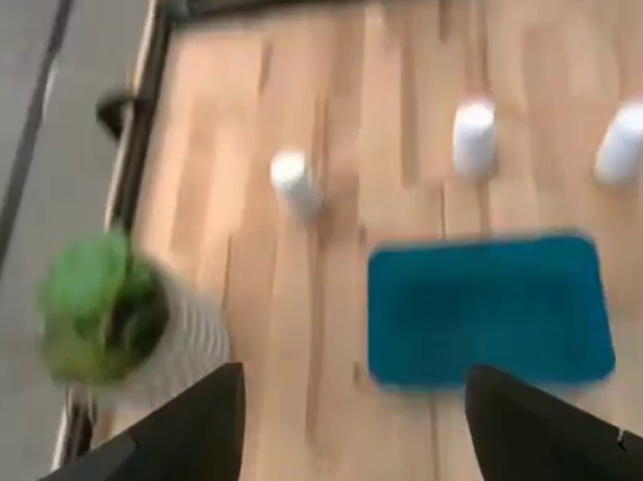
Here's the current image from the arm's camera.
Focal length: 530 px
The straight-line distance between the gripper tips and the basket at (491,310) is 16.2 inches.
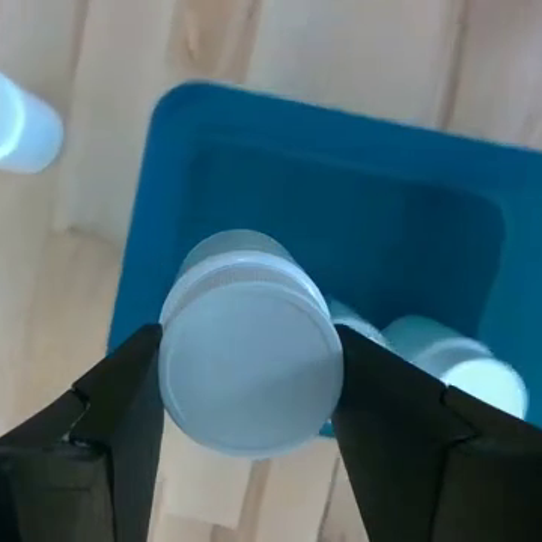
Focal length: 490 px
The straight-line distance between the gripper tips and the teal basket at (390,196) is 6.8 inches.
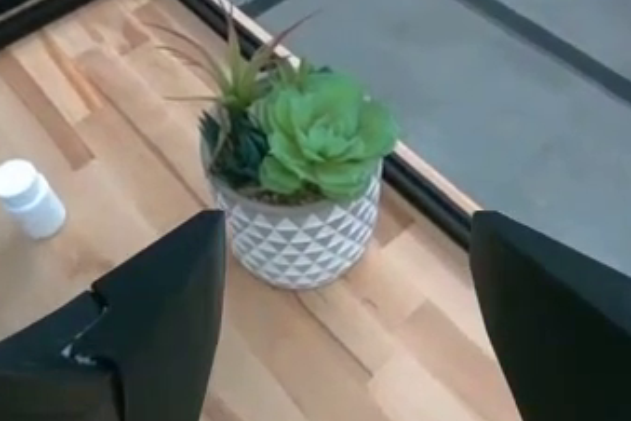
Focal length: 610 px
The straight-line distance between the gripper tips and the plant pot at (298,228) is 11.9 inches.
